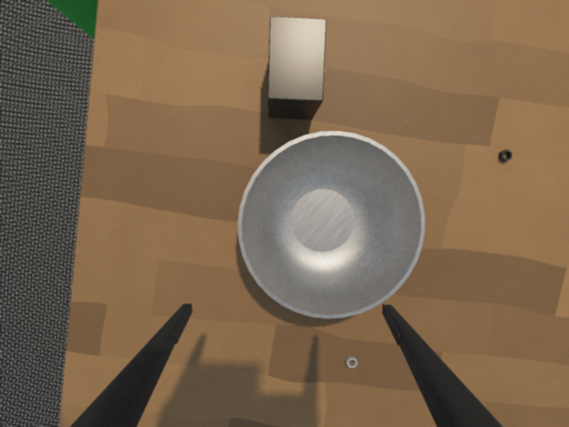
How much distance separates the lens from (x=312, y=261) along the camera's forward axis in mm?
289

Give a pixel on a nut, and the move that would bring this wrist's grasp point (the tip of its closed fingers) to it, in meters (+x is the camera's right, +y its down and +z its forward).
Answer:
[353,363], offset (0.067, 0.098, 0.144)

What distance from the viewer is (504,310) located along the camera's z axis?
1.005 ft

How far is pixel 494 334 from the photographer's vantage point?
1.011ft

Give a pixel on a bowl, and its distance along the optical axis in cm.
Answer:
(331, 224), 28.8 cm

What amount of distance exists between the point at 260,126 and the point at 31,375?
112.9 centimetres

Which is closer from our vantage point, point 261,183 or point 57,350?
point 261,183

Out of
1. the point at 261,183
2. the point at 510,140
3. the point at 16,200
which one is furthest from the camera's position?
the point at 16,200

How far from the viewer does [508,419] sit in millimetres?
316

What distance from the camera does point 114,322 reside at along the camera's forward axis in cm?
29.1

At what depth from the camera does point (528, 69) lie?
0.944ft

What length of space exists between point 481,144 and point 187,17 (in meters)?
0.29

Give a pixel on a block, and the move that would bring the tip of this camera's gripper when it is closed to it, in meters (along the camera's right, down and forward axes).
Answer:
[295,67], offset (0.007, -0.152, 0.060)

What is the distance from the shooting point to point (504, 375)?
312 mm

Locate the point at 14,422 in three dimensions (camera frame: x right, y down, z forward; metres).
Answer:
(-0.817, 0.633, 0.934)

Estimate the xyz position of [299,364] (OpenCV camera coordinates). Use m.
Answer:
(0.015, 0.148, 0.302)

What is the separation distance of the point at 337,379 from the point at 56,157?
959 millimetres

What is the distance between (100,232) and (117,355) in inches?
4.68

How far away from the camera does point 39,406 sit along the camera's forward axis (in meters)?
0.93

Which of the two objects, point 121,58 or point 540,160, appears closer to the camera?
point 121,58
